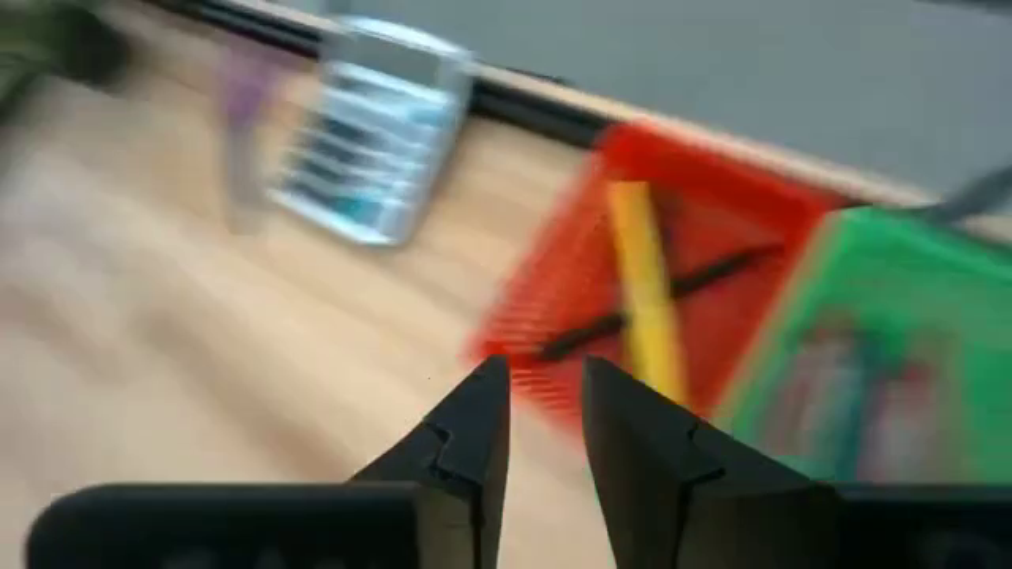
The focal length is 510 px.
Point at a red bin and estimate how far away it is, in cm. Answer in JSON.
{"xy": [664, 269], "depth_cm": 28.6}
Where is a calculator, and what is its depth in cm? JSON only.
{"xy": [372, 127], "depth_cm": 36.8}
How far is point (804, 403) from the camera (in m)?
0.255
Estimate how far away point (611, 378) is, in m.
0.093
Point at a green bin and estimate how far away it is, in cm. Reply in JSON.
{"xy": [902, 364], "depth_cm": 24.8}
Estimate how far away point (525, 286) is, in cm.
27.8
